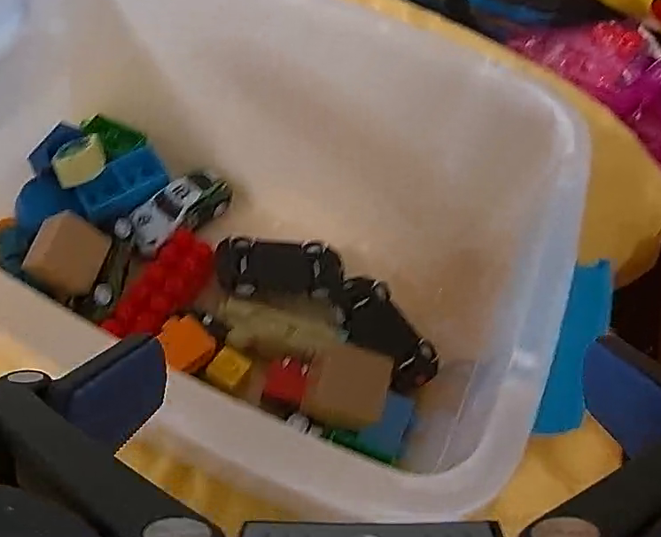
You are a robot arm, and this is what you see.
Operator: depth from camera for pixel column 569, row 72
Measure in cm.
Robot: The distance between the lens and pixel column 569, row 72 is 39.0 centimeters.
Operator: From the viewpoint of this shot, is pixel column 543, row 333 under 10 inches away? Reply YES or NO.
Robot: YES
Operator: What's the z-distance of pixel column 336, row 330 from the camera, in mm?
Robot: Pixel column 336, row 330 sits 317 millimeters from the camera.
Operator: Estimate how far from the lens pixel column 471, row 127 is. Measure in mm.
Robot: In camera coordinates, pixel column 471, row 127 has a depth of 273 millimeters.
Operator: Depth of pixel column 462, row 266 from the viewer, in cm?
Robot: Pixel column 462, row 266 lies at roughly 32.5 centimeters from the camera.
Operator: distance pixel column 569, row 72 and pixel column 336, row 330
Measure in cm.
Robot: The straight-line distance between pixel column 569, row 72 and pixel column 336, row 330 is 22.7 centimeters.
